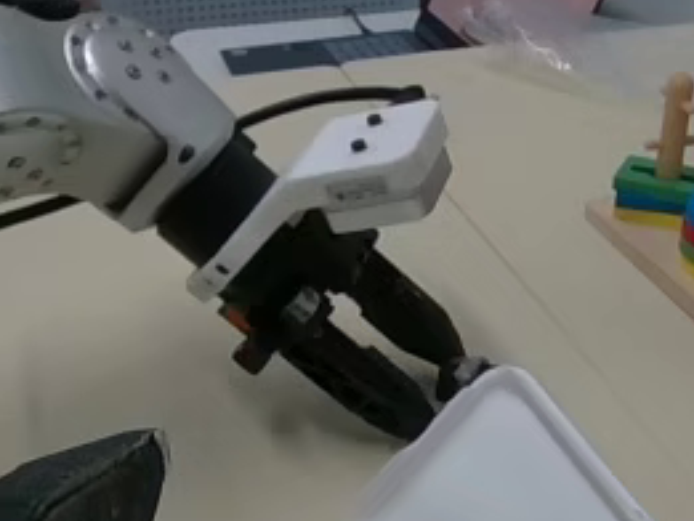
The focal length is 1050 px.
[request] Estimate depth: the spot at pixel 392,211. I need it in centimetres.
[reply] Around 38.7 cm.
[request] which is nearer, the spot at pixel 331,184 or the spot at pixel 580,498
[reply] The spot at pixel 580,498.
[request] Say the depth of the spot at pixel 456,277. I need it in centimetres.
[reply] Around 54.0 cm.
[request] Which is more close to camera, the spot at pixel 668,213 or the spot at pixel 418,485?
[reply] The spot at pixel 418,485.
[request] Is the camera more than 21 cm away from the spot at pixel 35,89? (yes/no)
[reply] Yes.
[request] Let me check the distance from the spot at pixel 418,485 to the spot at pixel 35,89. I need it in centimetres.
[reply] Around 18.4 cm.
